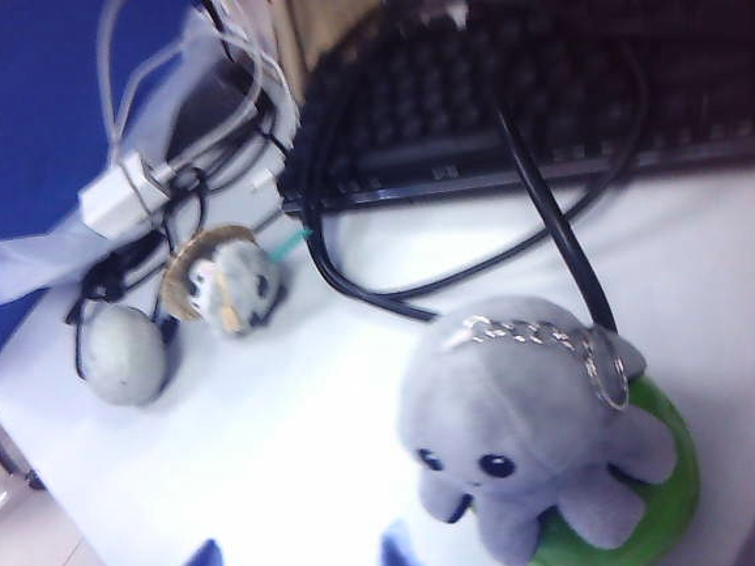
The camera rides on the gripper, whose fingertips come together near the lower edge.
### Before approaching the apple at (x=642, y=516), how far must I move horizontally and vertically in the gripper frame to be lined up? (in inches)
3.4 inches to the right / 2.0 inches down

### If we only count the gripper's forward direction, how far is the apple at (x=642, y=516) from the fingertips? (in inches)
2.0 inches

